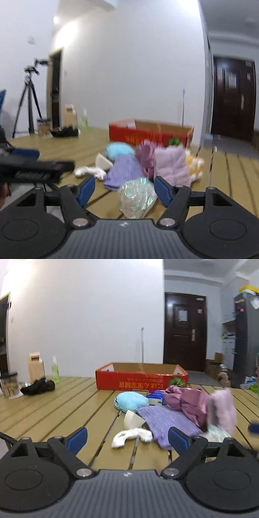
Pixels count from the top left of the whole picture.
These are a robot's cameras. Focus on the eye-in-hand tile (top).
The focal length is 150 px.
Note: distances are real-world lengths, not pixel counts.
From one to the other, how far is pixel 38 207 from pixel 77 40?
133.94 inches

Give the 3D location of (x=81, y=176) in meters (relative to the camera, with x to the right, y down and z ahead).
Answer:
(-0.113, 0.109, 0.325)

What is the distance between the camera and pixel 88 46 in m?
2.456

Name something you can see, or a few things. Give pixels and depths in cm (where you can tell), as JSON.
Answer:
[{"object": "tabletop", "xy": [244, 179], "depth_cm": 30.6}, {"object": "crinkly wrapper", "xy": [137, 197]}]

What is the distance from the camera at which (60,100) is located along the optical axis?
3195mm

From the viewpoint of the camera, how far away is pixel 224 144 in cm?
282.1

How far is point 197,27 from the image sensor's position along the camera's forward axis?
139.9cm

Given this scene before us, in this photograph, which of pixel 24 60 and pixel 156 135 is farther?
pixel 24 60

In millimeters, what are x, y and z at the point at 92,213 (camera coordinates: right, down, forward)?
(-59, 135, 207)

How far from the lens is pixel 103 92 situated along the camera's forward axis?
2355 mm

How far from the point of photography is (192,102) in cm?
161.4

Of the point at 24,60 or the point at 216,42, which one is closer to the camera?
the point at 24,60

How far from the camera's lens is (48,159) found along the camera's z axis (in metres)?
0.414

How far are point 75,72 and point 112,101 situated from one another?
46.78 inches

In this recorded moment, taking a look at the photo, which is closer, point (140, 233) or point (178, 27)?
point (140, 233)

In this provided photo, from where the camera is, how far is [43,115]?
4.669ft

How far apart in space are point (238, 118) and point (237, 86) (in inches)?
33.31

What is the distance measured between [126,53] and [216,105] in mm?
2764
